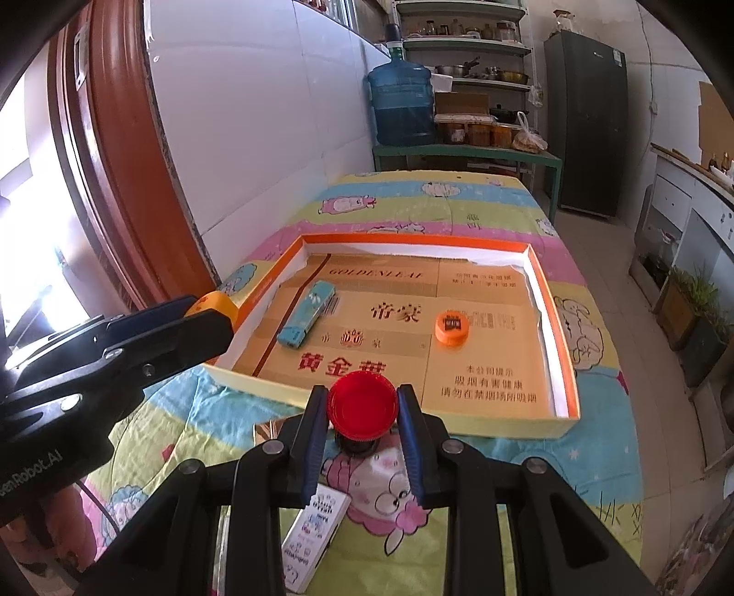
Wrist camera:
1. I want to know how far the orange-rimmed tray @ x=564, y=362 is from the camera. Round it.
17 centimetres or so.
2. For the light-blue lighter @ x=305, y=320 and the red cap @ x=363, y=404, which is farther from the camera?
Probably the light-blue lighter.
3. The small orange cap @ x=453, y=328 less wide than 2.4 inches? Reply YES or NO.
YES.
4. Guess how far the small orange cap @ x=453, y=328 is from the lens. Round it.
I'd estimate 23 centimetres.
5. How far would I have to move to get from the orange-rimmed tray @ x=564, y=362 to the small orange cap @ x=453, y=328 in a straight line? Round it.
Close to 10 centimetres.
